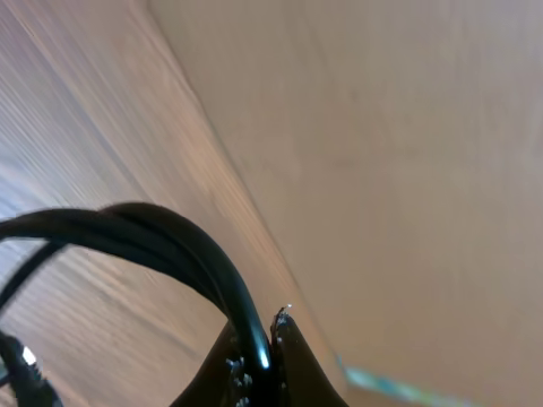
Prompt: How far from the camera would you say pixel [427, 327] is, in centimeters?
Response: 71.5 cm

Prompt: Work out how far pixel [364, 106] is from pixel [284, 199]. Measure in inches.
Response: 9.0 in

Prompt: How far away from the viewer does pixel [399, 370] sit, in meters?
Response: 0.878 m

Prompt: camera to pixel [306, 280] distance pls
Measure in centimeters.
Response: 77.9 cm

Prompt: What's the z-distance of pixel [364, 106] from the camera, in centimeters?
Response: 45.4 cm

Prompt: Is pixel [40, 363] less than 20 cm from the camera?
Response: no

